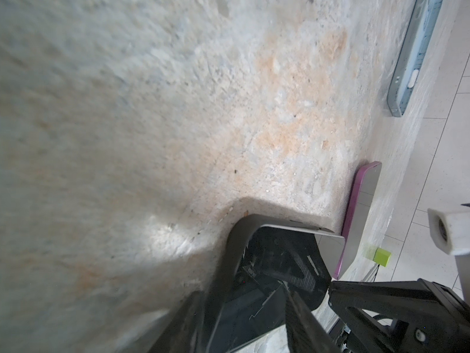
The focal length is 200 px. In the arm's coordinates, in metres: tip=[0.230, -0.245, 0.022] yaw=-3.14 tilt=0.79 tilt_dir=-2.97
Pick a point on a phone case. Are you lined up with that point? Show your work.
Phone case: pixel (235, 241)
Spot straight below the gripper: (235, 295)
Error right in the image ≈ 0.006 m
Error up in the image ≈ 0.023 m
Image right, in the arm's axes = (cos(yaw), sin(yaw)) = (cos(-3.14), sin(-3.14)) = (-1.000, -0.002)
Image up, in the arm's axes = (-sin(yaw), cos(yaw)) = (0.002, -1.000)
Move = error right × image right + error up × image up = 0.006 × (-1.000, -0.002) + 0.023 × (0.002, -1.000) = (-0.006, -0.023) m
New position = tip + move = (0.230, -0.245) + (-0.006, -0.023) = (0.224, -0.268) m
Length of the move = √((-0.006)² + (-0.023)²) = 0.024 m
Lined up (within 0.02 m)? 0.024 ≥ 0.02, so no
